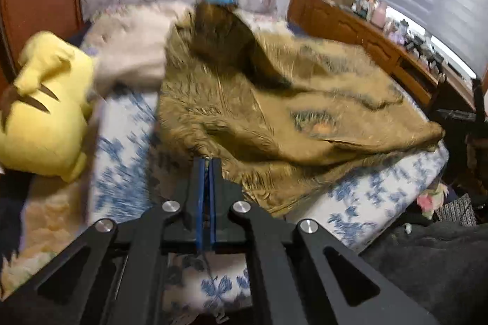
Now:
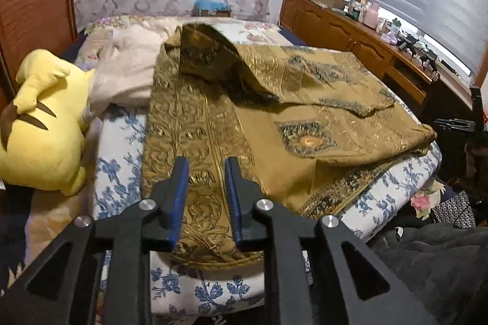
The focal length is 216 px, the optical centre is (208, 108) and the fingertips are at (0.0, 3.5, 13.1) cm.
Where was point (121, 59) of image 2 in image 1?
[128, 39]
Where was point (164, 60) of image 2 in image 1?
[176, 39]
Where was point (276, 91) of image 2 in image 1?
[288, 76]
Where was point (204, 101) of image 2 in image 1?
[218, 82]
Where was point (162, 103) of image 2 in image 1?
[174, 82]
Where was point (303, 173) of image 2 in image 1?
[319, 157]
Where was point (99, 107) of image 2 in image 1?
[103, 85]
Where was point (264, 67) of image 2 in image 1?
[275, 52]
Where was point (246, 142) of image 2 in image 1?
[263, 120]
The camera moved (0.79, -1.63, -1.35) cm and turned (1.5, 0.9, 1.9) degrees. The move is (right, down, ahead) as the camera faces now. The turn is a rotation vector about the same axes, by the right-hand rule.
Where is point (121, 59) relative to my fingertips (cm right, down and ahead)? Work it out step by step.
Same point in image 1: (128, 39)
Lens distortion: too large to triangulate
Depth ≈ 31.8 cm
Right of the camera ≈ -13.8 cm
Down from the camera ≈ -7.8 cm
Offset = (right, down, depth) - fingertips = (-13.8, -7.8, 31.8) - (0.0, 3.5, 13.1) = (-13.8, -11.3, 18.7) cm
Between the fingers? no
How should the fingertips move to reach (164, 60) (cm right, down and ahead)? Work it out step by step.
Same point in image 1: (176, 39)
Lens distortion: too large to triangulate
Depth ≈ 30.5 cm
Right of the camera ≈ -6.4 cm
Down from the camera ≈ -7.0 cm
Offset = (right, down, depth) - fingertips = (-6.4, -7.0, 30.5) - (0.0, 3.5, 13.1) = (-6.4, -10.5, 17.4) cm
Between the fingers? no
